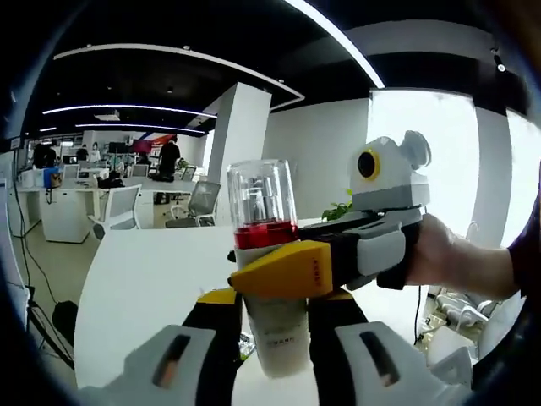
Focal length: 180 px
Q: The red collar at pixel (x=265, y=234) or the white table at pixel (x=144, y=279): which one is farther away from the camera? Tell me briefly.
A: The white table, by depth.
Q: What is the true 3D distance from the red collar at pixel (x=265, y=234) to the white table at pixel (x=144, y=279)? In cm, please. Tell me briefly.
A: Around 63 cm.
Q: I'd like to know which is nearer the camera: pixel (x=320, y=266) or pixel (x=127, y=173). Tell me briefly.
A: Pixel (x=320, y=266).
